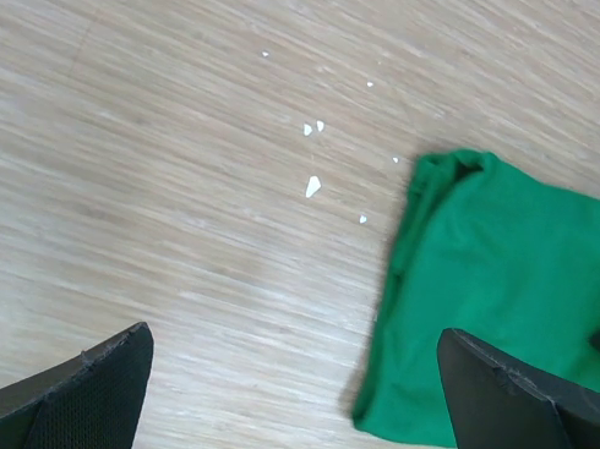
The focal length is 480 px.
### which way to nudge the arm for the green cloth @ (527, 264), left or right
right

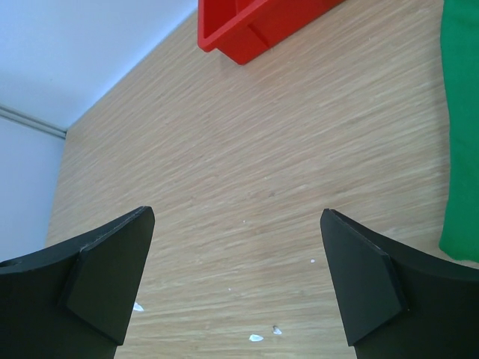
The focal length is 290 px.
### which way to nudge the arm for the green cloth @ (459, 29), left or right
right

